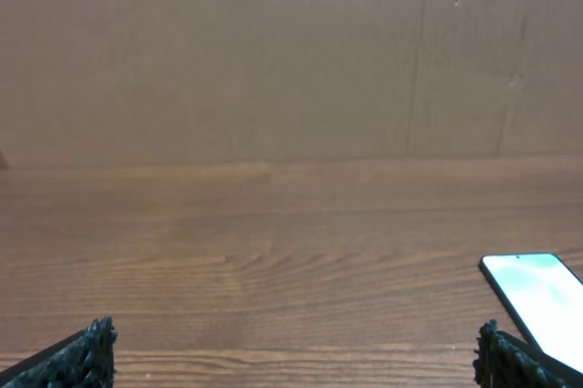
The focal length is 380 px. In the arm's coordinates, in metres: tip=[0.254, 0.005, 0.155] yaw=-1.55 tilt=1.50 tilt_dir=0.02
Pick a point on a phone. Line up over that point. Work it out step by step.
Phone: pixel (565, 321)
Spot straight below the gripper: below the image
Error right in the image ≈ 0.211 m
Error up in the image ≈ 0.151 m
Image right, in the arm's axes = (cos(yaw), sin(yaw)) = (cos(-1.55), sin(-1.55)) = (0.021, -1.000)
Image up, in the arm's axes = (-sin(yaw), cos(yaw)) = (1.000, 0.021)
Move = error right · image right + error up · image up = 0.211 · (0.021, -1.000) + 0.151 · (1.000, 0.021) = (0.155, -0.208) m
New position = tip + move = (0.254, 0.005) + (0.155, -0.208) = (0.409, -0.203) m
Distance to move = √(0.155² + (-0.208)²) = 0.259 m
Lined up to begin with (within 0.02 m)? 0.259 ≥ 0.02, so no
